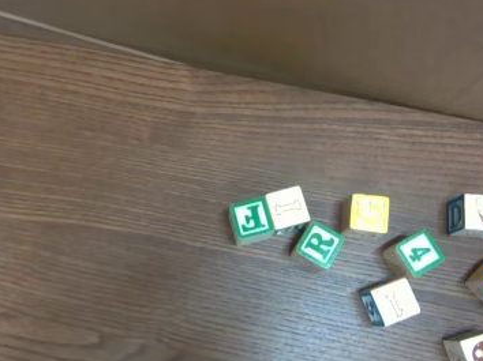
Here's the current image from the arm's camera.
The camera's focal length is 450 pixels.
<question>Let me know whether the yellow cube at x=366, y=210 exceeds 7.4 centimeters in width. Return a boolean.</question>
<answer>false</answer>
